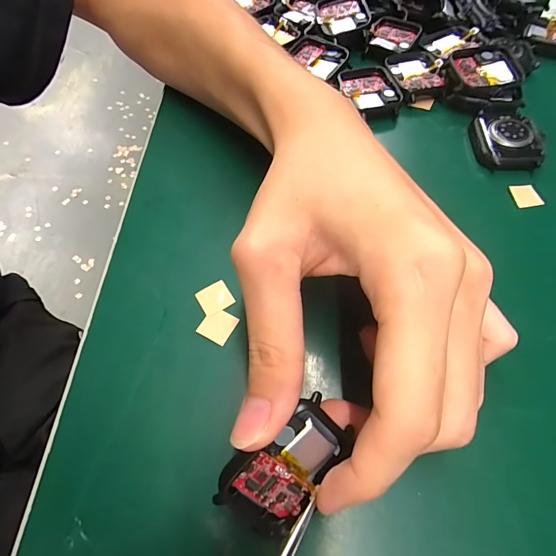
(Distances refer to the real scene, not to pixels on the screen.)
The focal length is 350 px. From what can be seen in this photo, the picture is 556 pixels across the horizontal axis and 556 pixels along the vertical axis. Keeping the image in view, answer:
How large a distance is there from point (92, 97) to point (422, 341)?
172.8 centimetres

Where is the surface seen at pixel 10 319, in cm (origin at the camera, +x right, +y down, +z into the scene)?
(-24.5, 3.8, 32.1)

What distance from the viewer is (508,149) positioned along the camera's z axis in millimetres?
208

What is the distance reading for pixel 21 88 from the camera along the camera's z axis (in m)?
0.247

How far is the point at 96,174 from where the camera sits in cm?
121.4

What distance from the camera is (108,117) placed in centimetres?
137.1

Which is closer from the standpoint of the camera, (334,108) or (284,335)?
(284,335)

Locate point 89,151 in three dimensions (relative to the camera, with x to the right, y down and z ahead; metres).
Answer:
(-0.677, -0.453, 1.259)

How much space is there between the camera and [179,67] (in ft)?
0.719

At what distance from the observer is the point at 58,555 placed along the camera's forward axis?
0.125m

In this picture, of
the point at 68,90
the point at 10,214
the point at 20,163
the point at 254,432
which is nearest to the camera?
the point at 254,432

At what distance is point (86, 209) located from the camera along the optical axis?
1.154 metres

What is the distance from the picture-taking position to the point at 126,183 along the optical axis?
119.9cm

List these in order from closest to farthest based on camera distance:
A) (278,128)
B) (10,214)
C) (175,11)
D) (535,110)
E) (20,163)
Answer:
1. (278,128)
2. (175,11)
3. (535,110)
4. (10,214)
5. (20,163)

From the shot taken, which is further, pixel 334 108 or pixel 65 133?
pixel 65 133

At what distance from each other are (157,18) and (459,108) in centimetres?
20.1

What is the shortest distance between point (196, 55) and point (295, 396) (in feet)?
0.627

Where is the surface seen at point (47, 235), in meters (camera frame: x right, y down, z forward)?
(-0.712, -0.133, 1.083)

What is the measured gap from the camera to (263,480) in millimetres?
120

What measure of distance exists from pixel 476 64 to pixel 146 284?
0.253 metres

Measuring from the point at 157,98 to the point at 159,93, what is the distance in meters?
0.038

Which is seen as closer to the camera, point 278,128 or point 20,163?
point 278,128

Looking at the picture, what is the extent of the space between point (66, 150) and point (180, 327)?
1394 millimetres
